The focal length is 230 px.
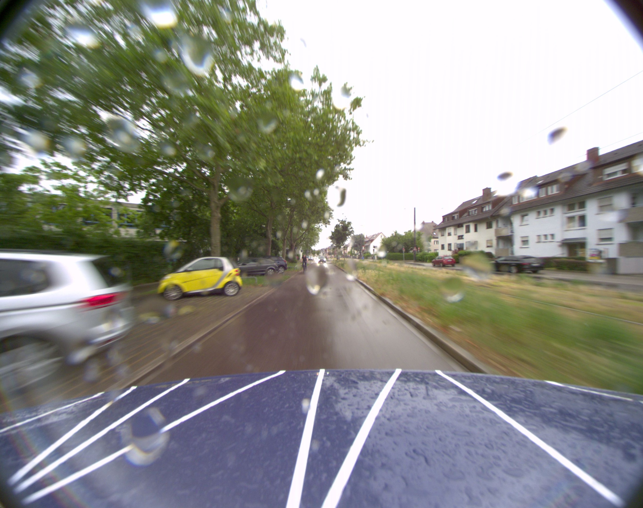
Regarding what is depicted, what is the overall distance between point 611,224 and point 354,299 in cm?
2634

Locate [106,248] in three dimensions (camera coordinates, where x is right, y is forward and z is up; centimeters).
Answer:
(-915, 953, 33)

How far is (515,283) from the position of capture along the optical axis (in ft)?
40.6

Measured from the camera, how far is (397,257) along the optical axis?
61438 mm

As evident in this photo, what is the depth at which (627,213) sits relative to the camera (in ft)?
59.0

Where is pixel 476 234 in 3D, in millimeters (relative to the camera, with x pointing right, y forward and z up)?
(24232, 35651, 3467)

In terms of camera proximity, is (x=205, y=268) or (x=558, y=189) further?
(x=558, y=189)

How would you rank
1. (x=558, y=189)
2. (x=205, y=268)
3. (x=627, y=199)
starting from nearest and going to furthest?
(x=205, y=268) → (x=627, y=199) → (x=558, y=189)

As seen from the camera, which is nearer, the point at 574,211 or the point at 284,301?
the point at 284,301

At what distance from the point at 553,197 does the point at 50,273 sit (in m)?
36.3

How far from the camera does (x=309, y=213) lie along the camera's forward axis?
24.7 m

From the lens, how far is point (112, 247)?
32.6 feet

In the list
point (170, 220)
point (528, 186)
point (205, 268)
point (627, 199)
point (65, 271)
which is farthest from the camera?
point (528, 186)

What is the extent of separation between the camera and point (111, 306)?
3241 mm

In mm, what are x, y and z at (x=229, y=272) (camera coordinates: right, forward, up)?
(-3484, 8445, -599)

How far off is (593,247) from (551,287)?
1739cm

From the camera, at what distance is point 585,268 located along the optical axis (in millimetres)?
17127

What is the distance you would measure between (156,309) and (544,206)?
3572 cm

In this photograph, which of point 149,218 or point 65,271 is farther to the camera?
point 149,218

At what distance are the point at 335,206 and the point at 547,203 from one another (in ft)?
95.6

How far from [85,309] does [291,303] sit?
554 cm

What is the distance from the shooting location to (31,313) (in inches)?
102

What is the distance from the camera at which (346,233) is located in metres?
28.9
